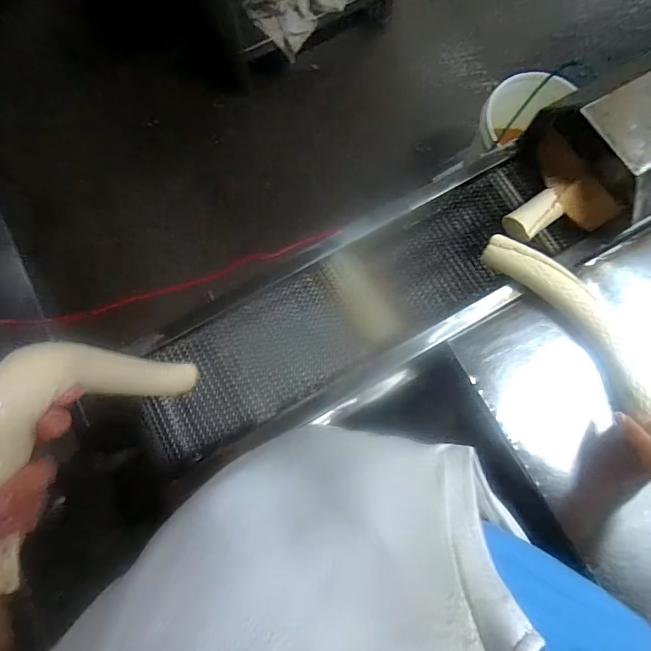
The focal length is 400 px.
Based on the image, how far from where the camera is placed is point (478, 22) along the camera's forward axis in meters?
1.705

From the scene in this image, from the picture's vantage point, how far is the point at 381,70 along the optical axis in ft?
5.690

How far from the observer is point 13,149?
1292mm

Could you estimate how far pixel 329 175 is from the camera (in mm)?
1884

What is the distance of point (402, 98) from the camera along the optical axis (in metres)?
1.794

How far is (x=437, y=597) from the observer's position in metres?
0.195

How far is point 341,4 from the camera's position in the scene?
1469 mm

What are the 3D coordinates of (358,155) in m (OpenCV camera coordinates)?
(0.151, -0.786, 1.863)

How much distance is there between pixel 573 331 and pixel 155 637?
580 mm

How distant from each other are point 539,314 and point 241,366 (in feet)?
1.410

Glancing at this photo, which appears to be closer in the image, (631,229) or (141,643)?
(141,643)

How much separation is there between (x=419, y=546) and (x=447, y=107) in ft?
6.573

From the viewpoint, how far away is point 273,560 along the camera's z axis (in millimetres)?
232

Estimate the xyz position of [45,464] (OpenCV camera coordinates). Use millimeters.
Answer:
(-196, 97, 283)

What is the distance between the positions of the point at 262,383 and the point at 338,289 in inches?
7.07

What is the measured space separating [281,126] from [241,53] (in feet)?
1.004

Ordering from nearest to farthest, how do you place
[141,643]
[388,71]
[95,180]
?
[141,643] < [95,180] < [388,71]

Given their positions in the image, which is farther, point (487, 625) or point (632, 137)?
point (632, 137)

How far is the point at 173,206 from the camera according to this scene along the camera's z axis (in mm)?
1708

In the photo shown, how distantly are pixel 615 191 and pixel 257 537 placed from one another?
25.48 inches

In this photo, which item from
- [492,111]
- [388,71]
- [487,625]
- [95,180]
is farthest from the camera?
[388,71]

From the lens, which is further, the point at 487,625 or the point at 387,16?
the point at 387,16

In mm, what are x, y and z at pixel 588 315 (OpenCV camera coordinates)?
(354, -14, 543)
